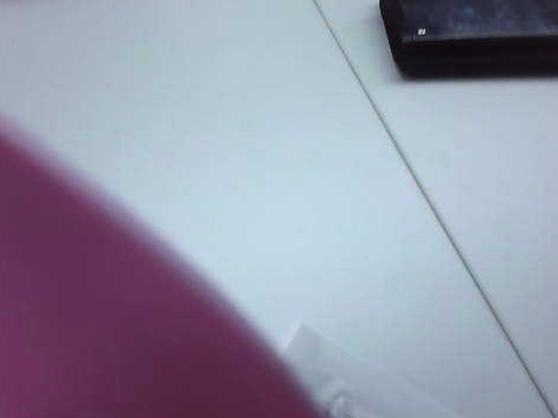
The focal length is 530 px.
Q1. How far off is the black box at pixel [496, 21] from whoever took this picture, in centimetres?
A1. 40.8 cm

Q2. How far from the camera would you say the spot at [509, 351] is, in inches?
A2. 11.4 in

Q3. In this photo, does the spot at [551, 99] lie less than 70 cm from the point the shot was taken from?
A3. yep

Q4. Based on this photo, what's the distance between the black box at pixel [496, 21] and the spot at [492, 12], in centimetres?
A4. 1.1 cm

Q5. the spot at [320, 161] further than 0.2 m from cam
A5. yep

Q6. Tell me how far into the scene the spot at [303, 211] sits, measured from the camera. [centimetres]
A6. 32.8 cm

